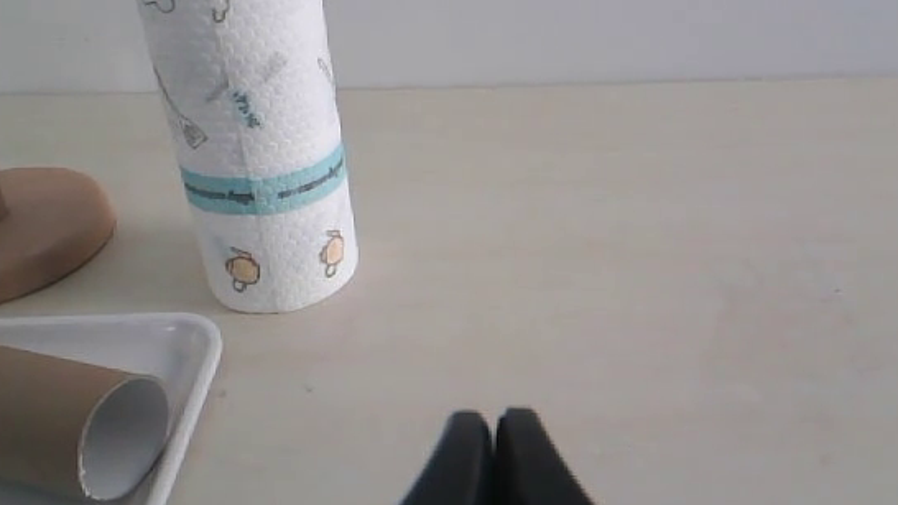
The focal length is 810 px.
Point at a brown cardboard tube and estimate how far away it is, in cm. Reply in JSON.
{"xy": [64, 426], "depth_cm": 30.5}
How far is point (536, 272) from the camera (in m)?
0.454
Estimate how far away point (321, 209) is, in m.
0.409
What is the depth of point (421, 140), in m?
0.589
